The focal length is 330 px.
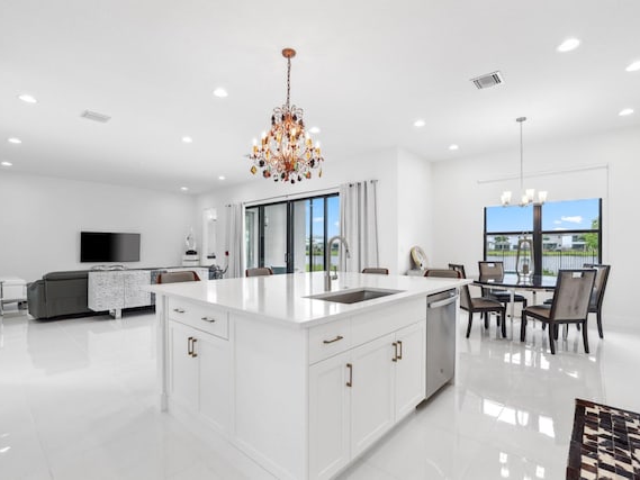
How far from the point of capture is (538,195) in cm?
496

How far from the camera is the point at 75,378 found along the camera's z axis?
312 cm

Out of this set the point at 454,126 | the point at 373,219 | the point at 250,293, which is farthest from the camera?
the point at 373,219

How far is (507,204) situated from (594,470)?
3877 millimetres

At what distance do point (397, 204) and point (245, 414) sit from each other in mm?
4500

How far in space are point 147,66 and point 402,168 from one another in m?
4.01

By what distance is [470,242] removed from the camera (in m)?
6.22

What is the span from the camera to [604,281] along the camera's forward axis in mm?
3964

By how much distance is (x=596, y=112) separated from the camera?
4208 millimetres

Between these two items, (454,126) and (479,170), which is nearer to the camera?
(454,126)

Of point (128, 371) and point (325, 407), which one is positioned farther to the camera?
point (128, 371)

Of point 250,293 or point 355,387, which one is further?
point 250,293

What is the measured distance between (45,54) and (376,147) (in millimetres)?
4389

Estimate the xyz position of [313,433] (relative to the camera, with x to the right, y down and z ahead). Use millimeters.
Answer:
(-29, 874, 1508)

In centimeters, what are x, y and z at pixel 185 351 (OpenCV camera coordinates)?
(-88, 73, 220)

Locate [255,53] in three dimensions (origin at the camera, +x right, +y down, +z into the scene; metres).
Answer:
(-0.56, -1.65, 2.95)

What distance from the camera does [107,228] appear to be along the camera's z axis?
28.6 feet

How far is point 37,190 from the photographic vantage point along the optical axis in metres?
7.69

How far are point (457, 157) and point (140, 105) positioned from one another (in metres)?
5.33

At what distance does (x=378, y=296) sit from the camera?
8.05 feet

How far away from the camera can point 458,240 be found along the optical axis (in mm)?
6369

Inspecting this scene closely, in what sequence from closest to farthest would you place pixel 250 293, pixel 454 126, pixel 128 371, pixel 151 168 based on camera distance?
pixel 250 293 → pixel 128 371 → pixel 454 126 → pixel 151 168

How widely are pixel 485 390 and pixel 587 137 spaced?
459cm
